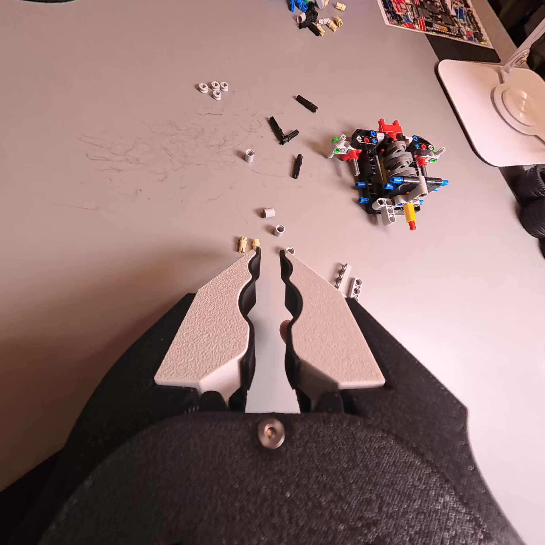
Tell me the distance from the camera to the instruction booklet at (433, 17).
339 mm
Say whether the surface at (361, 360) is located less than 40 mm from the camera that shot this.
no
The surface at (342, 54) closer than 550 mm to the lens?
yes
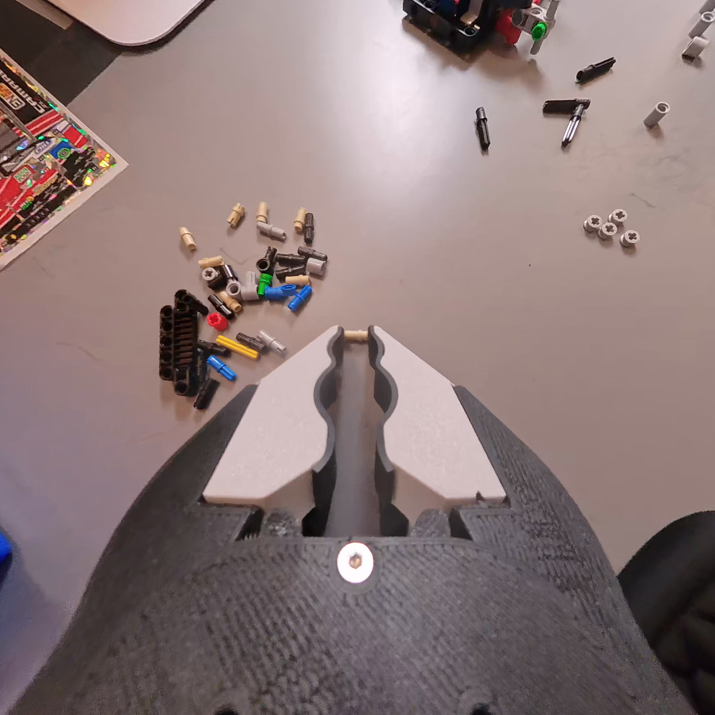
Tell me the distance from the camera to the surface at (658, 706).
40 mm
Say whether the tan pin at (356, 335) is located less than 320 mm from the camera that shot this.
yes
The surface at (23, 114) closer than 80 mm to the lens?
no
